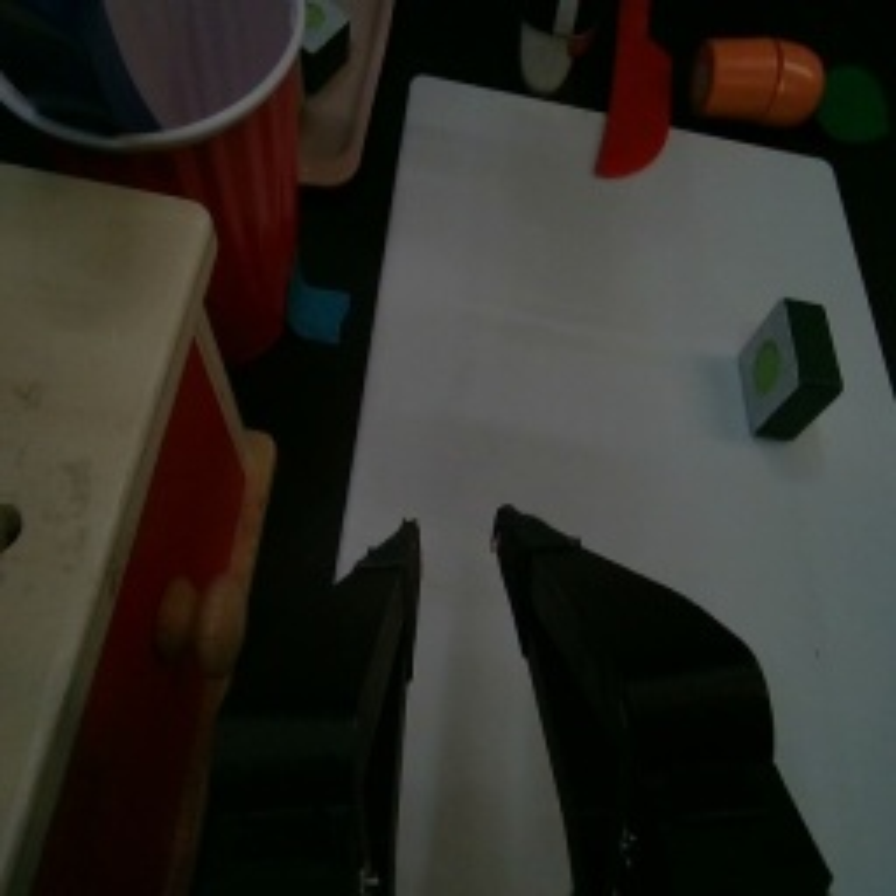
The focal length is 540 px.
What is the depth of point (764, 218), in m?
0.284
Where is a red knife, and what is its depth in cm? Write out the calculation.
Location: (635, 127)
Endpoints: (615, 87), (670, 95)
Size in pixels = √((670 − 615)² + (95 − 87)²) = 56 px
Real size ≈ 3.3 cm
Distance from the camera = focal length × real size / size in pixels = 540 × 3.3 / 56 = 31.8 cm
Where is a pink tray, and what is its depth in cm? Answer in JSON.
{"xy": [334, 120], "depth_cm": 28.0}
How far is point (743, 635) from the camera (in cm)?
20.0
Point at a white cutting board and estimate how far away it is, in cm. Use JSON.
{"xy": [561, 344], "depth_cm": 24.2}
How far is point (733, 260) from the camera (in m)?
0.271
